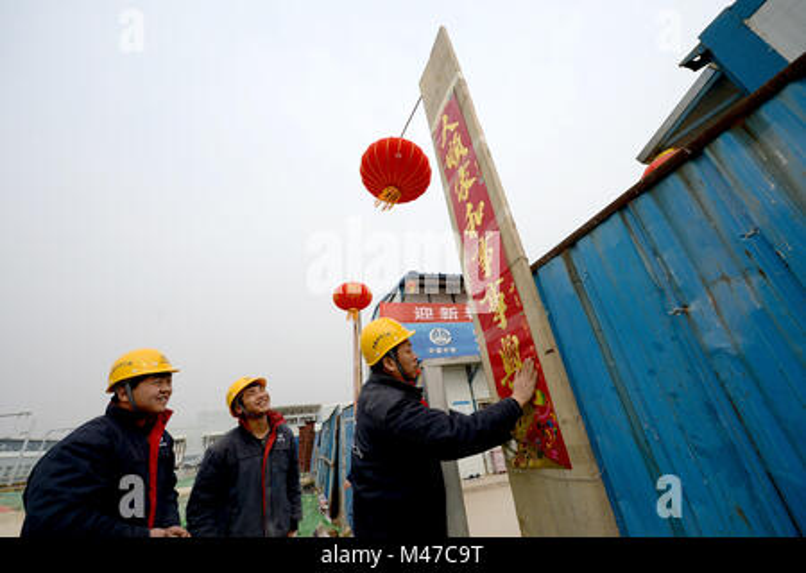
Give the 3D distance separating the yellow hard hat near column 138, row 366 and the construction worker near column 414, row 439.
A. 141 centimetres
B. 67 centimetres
A
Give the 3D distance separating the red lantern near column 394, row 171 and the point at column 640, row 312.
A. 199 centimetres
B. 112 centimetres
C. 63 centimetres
A
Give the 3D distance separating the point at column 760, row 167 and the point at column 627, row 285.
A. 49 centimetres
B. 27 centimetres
A
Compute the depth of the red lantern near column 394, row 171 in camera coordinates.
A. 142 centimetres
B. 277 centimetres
B
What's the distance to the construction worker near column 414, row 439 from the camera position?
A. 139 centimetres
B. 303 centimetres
A
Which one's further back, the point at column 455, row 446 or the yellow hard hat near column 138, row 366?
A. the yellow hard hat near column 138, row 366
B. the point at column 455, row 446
A
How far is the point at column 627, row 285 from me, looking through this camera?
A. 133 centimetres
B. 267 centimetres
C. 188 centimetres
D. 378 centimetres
A
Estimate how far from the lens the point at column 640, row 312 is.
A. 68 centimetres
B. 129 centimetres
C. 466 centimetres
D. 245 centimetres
B
